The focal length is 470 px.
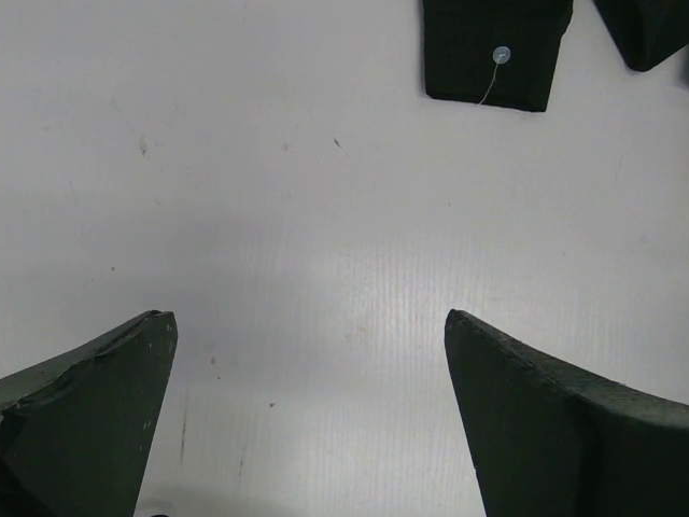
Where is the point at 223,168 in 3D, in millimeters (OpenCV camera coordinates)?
(-84, -62, 317)

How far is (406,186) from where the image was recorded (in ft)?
1.079

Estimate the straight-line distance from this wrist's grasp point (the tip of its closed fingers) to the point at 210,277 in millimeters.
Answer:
184

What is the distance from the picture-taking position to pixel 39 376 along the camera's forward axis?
0.281 ft

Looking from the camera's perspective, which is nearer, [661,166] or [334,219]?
[334,219]

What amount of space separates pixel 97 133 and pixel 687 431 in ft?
1.135

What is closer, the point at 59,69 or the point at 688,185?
the point at 59,69

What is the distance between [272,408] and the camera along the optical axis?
31.4cm

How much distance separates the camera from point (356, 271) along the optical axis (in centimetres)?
32.3

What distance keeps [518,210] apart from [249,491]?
0.880 feet

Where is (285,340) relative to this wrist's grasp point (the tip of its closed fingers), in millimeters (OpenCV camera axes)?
(-29, 36, 168)

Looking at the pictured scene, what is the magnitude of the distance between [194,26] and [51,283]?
20.3cm

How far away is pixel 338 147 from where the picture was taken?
32.6cm

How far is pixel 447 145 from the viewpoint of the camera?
1.092 ft

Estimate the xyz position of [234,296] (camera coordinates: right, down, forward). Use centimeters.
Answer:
(-7.6, 2.6, 31.5)

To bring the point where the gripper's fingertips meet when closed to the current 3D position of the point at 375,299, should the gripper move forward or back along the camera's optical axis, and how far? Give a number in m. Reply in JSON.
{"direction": "forward", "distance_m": 0.175}

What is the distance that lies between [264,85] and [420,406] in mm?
246

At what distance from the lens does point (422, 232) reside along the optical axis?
329mm

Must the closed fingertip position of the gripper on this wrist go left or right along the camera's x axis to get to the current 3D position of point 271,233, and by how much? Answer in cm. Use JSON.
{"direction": "left", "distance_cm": 3.9}

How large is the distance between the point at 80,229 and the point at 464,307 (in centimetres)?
26.9

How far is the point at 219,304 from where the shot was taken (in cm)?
31.3

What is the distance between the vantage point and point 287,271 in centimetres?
31.9

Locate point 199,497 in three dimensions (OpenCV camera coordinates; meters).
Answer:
(-0.098, 0.161, 0.307)

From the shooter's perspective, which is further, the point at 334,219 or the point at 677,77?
the point at 677,77

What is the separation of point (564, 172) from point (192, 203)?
262 millimetres
